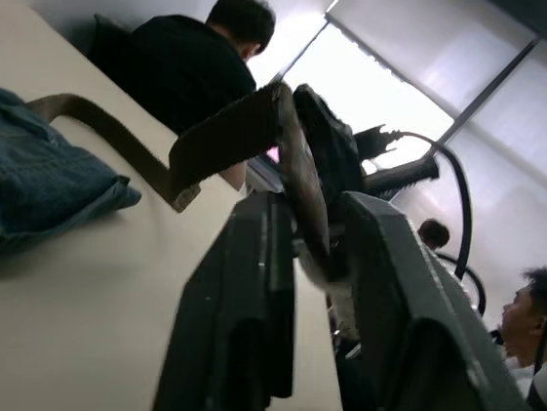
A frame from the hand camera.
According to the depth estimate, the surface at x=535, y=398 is 267 mm from the camera.
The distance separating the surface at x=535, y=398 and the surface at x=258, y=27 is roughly 1089 mm.
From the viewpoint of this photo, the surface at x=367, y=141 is 245 mm away.
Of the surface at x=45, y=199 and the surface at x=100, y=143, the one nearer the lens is the surface at x=45, y=199.
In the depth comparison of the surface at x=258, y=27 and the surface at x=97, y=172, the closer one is the surface at x=97, y=172.
